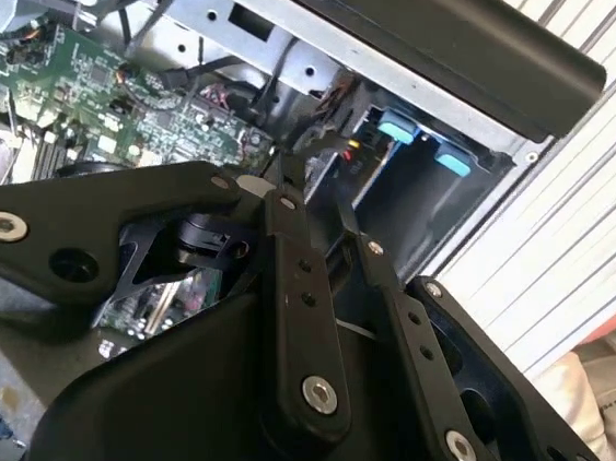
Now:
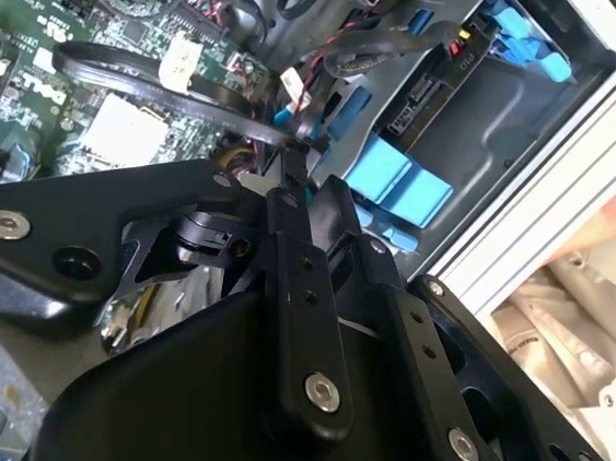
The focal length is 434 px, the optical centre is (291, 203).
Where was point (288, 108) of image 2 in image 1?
hidden
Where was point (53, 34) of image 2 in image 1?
[109, 125]
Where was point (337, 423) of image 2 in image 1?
on the gripper
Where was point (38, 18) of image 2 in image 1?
[99, 115]
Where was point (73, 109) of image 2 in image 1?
hidden
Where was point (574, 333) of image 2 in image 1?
out of view
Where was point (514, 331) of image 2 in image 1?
[612, 385]
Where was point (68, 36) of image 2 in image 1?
[119, 126]
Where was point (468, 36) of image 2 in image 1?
[358, 145]
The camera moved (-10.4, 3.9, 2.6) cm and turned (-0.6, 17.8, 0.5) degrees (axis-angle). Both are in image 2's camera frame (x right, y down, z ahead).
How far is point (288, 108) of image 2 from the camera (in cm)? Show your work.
In image 1: hidden, so can't triangulate
Depth ≈ 24.9 cm
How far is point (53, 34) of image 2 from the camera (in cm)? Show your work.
In image 1: (109, 125)
Lens distortion: small
With the camera's turn undone = (109, 125) rotated by (0.6, -17.8, -0.5) degrees = (-82, 106)
Disparity in x = -82 - 53 = -135 px
Pixels from centre = -82 - 291 = -373 px
Depth = (focal length × move right - pixels from centre × move ahead) / disparity = (434 × (-10.4) - (-373) × 2.6) / (-135) = (-4513.6 - (-969.8)) / (-135) = -3543.8 / (-135) = 26.3 cm
